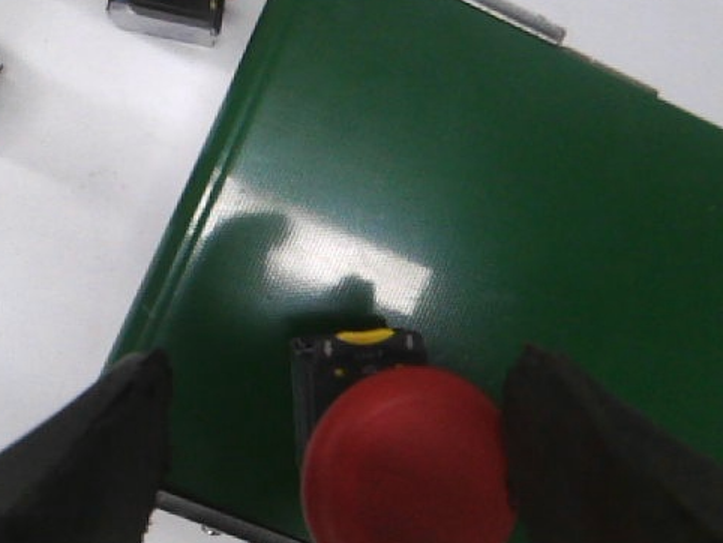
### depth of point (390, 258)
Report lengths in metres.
0.201

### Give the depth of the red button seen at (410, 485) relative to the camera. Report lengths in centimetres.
13.4

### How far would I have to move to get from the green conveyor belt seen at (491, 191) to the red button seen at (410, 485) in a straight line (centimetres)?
9.7

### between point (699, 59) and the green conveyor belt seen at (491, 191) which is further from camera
point (699, 59)

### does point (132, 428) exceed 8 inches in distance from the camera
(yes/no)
No.

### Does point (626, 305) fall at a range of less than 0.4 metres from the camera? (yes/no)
Yes.

